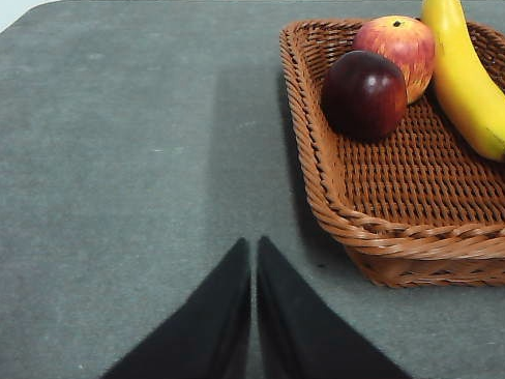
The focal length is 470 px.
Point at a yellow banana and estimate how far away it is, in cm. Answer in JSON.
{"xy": [470, 81], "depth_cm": 36.2}
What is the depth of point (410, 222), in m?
0.289
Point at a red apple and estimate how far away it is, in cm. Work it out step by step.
Location: (397, 51)
Edges: (374, 19), (430, 79)
Size in pixels = sqrt((430 - 374)**2 + (79 - 19)**2) = 82 px
True size ~ 6.7 cm
Distance = focal length * true size / size in pixels = 470 * 6.7 / 82 = 38.4 cm
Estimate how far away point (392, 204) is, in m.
0.302
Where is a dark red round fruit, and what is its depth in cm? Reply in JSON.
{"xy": [364, 94], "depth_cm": 33.2}
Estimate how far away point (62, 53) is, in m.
0.526
